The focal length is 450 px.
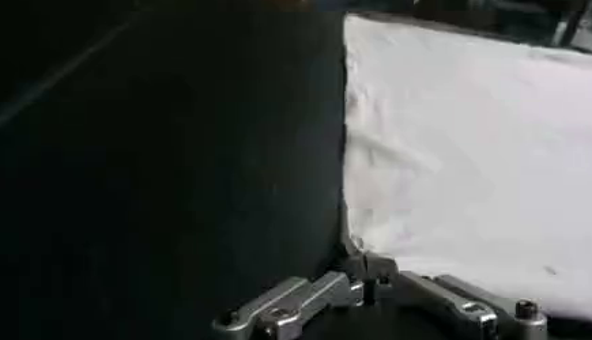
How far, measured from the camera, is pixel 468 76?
0.486 metres

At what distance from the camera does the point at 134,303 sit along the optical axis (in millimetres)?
237

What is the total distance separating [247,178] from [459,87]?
269 mm

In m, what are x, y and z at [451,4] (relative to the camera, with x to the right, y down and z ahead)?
(0.580, -0.618, 1.605)

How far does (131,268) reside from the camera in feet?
0.835

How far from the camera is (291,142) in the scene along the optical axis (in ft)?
1.191

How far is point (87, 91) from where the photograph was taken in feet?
1.304

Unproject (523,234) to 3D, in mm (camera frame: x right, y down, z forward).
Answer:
(155, 44, 292)

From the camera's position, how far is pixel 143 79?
42.4 cm

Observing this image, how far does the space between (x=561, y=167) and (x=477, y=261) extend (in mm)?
156

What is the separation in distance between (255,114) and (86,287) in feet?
0.645

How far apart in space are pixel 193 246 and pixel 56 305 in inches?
2.81

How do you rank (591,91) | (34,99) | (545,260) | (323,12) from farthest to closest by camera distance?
(323,12) > (591,91) > (34,99) > (545,260)

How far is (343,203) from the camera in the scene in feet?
1.015

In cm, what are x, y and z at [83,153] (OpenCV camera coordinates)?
(-14.8, -1.2, 33.2)

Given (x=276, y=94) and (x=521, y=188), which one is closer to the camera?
(x=521, y=188)

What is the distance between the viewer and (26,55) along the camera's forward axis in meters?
0.440

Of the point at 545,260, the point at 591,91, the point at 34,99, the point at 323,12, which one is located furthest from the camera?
the point at 323,12

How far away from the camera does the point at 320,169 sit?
1.102 feet

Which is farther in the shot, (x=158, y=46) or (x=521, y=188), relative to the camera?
(x=158, y=46)

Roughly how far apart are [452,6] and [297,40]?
1.299m

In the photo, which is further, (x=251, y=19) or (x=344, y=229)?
(x=251, y=19)

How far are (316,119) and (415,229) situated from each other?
14.5 cm
